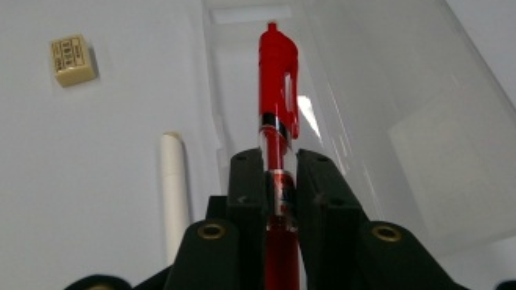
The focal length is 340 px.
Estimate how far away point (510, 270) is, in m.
0.170
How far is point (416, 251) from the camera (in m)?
0.063
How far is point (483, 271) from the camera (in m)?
0.170
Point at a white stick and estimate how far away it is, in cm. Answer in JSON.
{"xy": [174, 185], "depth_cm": 18.6}
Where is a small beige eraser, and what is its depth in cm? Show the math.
Position in the image: (69, 54)
Edges: (53, 65), (89, 55)
Apparent size = sqrt((89 - 53)^2 + (65 - 55)^2) = 37 px
Real size: about 2.4 cm
Distance from the camera = focal length * real size / apparent size = 340 * 2.4 / 37 = 22.1 cm
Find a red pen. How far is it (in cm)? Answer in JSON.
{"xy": [278, 50], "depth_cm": 12.0}
